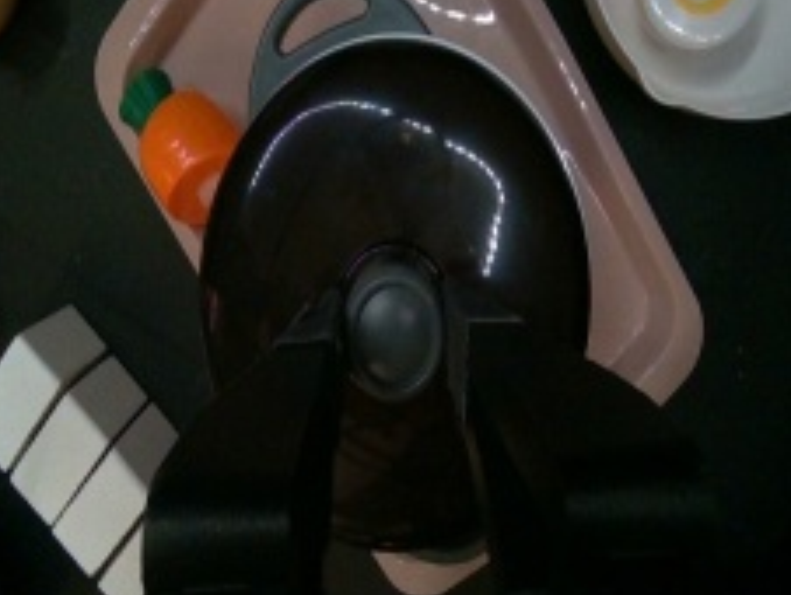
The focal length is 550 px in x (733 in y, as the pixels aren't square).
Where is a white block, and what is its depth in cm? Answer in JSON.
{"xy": [43, 362], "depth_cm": 20.9}
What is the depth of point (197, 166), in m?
0.200
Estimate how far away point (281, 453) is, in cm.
8.0
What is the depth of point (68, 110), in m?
0.237
